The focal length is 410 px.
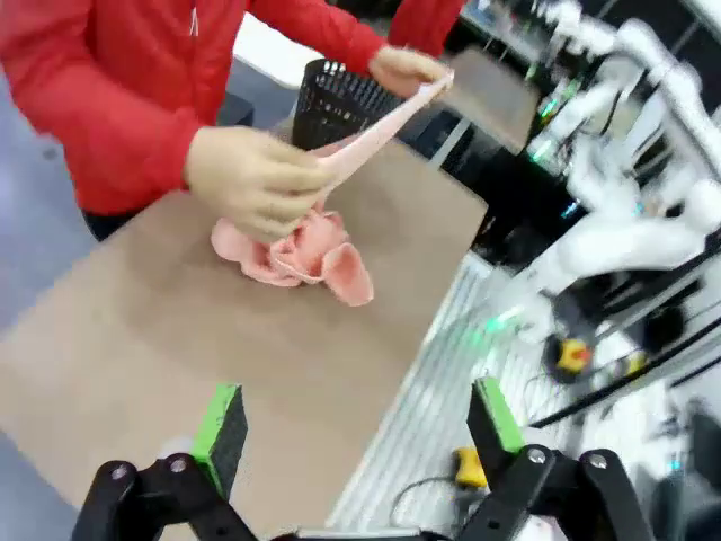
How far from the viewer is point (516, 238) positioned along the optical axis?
2.455 meters

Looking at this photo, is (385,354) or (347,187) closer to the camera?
(385,354)

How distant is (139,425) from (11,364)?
247 millimetres

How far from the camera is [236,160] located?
381mm

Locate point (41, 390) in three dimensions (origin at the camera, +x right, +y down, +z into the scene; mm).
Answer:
(-496, 176, 481)

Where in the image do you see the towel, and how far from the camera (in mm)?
[299,249], 728 mm

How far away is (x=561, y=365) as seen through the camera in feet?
3.499

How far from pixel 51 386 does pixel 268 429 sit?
36.3 cm

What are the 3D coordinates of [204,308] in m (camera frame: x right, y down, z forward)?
(-0.269, 0.054, 0.673)

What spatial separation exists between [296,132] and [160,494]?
0.976 metres

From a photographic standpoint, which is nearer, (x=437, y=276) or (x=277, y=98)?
(x=437, y=276)

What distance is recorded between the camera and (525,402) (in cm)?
100.2

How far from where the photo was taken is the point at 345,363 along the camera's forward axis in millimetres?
720

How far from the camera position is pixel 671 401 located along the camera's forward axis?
1162 millimetres

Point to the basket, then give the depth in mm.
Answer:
(339, 104), 831 mm

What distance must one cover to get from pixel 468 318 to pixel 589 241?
0.393 m

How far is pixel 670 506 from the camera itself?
0.760m

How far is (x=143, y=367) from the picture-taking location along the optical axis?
0.576 metres

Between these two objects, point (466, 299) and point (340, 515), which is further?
point (466, 299)
